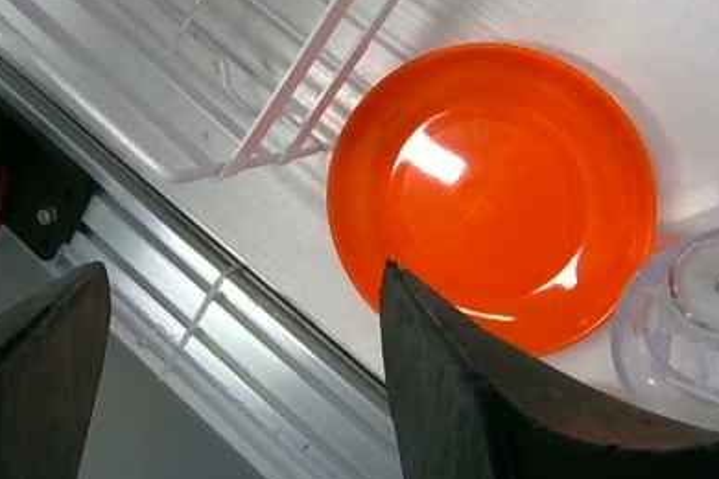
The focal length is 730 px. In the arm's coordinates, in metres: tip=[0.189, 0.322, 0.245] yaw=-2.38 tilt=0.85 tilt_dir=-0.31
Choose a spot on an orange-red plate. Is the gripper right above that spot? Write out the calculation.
Orange-red plate: pixel (487, 168)
Spot straight below the gripper: (489, 167)
Error right in the image ~ -0.001 m
Error up in the image ~ 0.000 m
Image right, in the arm's axes = (cos(yaw), sin(yaw)) = (cos(-2.38), sin(-2.38)) = (-0.724, -0.690)
Image up, in the arm's axes = (-sin(yaw), cos(yaw)) = (0.690, -0.724)
Move = error right * image right + error up * image up = -0.001 * (-0.724, -0.690) + 0.000 * (0.690, -0.724) = (0.001, 0.001) m
Target = tip + move = (0.189, 0.322) + (0.001, 0.001) = (0.190, 0.323) m
Distance to move = sqrt(0.001**2 + 0.001**2) = 0.001 m
Lined up (within 0.02 m)? 0.001 < 0.02, so yes
